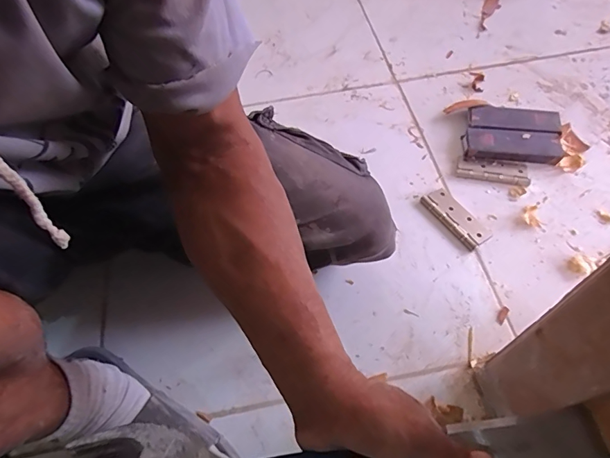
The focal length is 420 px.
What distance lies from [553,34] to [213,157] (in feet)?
2.741

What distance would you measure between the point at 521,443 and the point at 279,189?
25.5cm

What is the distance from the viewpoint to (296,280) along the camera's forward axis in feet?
1.001

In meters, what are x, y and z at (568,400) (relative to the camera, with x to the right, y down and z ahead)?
(0.201, 0.130, 0.319)

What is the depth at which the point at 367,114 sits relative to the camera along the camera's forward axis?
723 mm

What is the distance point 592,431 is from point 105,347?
0.504 metres

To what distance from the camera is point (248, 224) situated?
0.308 meters

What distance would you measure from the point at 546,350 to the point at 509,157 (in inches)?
15.74

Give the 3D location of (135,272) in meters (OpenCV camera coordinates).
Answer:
(-0.233, 0.059, 0.574)

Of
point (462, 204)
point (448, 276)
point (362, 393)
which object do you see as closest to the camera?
point (362, 393)

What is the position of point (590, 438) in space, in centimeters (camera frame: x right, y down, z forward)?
(20.5, 15.1, 30.1)

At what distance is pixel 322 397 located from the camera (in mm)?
277

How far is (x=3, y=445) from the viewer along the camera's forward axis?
26.3 centimetres

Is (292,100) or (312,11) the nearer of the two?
(292,100)

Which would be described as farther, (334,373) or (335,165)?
(335,165)

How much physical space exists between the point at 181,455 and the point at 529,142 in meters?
0.633

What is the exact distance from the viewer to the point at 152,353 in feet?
1.687

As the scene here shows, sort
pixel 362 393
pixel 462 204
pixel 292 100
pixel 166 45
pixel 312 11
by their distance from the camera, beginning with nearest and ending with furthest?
pixel 166 45, pixel 362 393, pixel 462 204, pixel 292 100, pixel 312 11

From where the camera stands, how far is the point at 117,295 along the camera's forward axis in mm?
560

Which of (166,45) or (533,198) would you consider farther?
(533,198)

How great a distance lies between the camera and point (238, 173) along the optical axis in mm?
316

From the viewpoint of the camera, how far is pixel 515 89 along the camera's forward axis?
0.742 metres

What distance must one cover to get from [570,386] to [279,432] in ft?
0.944
